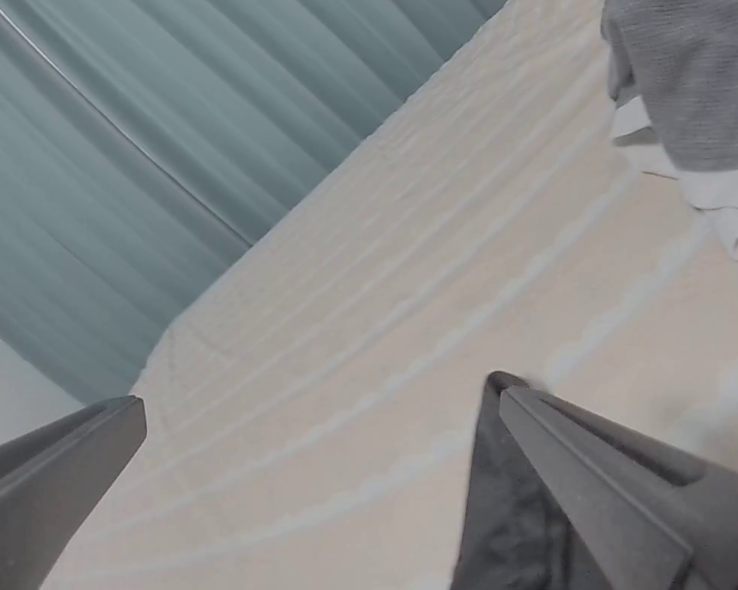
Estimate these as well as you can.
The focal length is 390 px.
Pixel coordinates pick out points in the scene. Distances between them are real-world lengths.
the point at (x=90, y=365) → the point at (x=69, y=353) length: 0.13 m
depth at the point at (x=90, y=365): 1.86 m
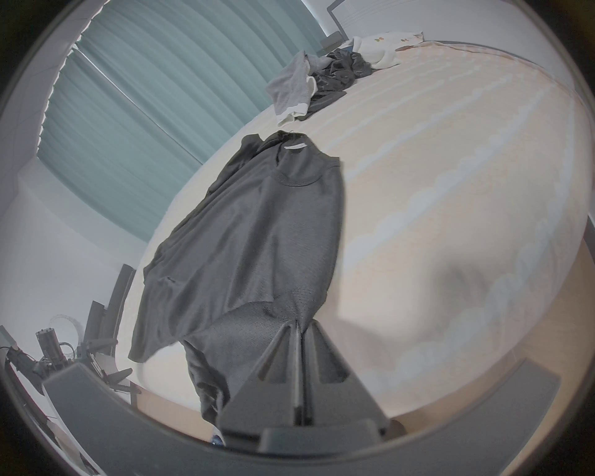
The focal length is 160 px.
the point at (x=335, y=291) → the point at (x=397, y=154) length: 0.14 m
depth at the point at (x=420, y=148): 0.11 m
